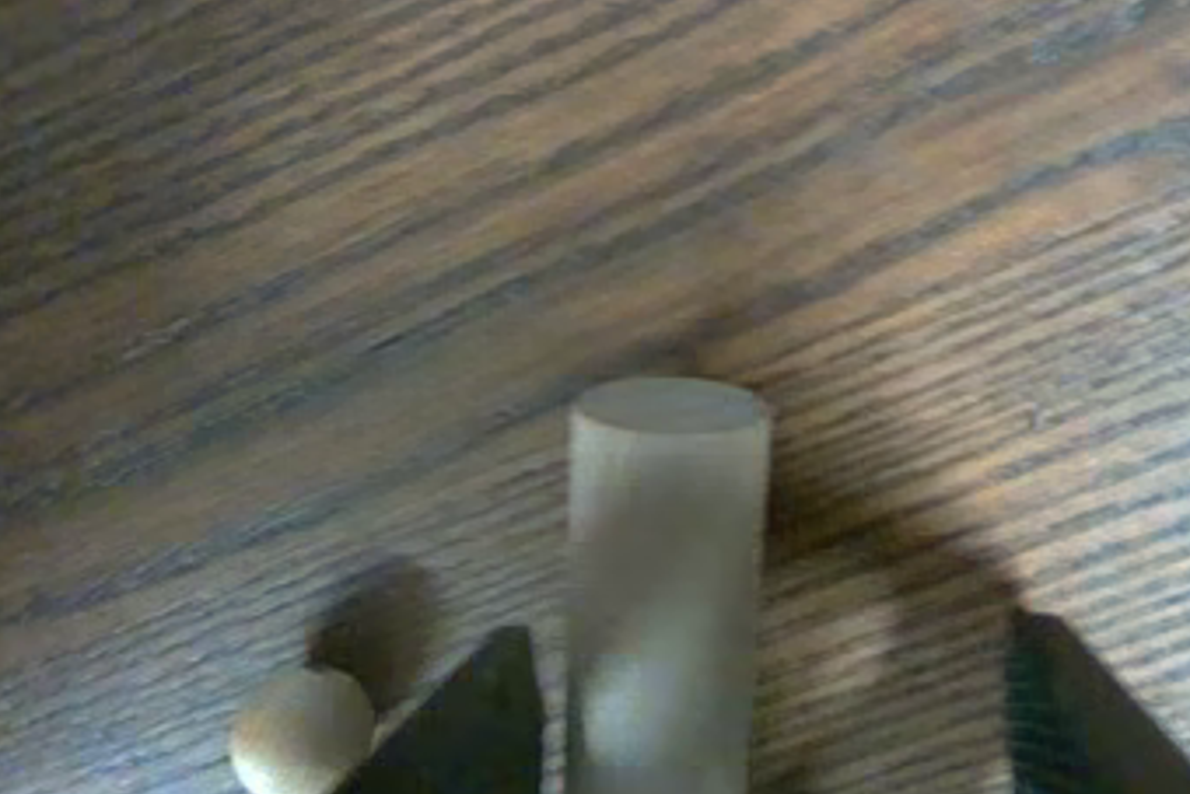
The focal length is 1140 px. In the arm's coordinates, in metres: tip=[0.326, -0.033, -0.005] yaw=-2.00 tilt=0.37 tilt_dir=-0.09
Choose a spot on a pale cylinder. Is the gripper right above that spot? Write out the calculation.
Pale cylinder: pixel (666, 627)
Spot straight below the gripper: (739, 688)
Gap right in the picture: about -0.004 m
Gap up in the picture: about 0.009 m
Picture right, in the arm's axes = (cos(yaw), sin(yaw)) = (cos(-2.00), sin(-2.00)) = (-0.416, -0.909)
Picture up, in the arm's axes = (-sin(yaw), cos(yaw)) = (0.909, -0.416)
Move = gap right * picture right + gap up * picture up = -0.004 * (-0.416, -0.909) + 0.009 * (0.909, -0.416) = (0.010, 0.000) m
Goal = tip + move = (0.326, -0.033) + (0.010, 0.000) = (0.336, -0.033) m
Length of the move = sqrt(0.010^2 + 0.000^2) = 0.010 m
Lined up (within 0.02 m)? 0.010 < 0.02, so yes
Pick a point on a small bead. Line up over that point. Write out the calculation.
Small bead: pixel (299, 732)
Spot straight below the gripper: (739, 688)
Gap right in the picture: about -0.038 m
Gap up in the picture: about -0.005 m
Picture right, in the arm's axes = (cos(yaw), sin(yaw)) = (cos(-2.00), sin(-2.00)) = (-0.416, -0.909)
Picture up, in the arm's axes = (-sin(yaw), cos(yaw)) = (0.909, -0.416)
Move = gap right * picture right + gap up * picture up = -0.038 * (-0.416, -0.909) + (-0.005) * (0.909, -0.416) = (0.011, 0.037) m
Goal = tip + move = (0.326, -0.033) + (0.011, 0.037) = (0.337, 0.004) m
Length of the move = sqrt(0.011^2 + 0.037^2) = 0.039 m
Lined up before the move (within 0.02 m)? 0.039 >= 0.02, so no
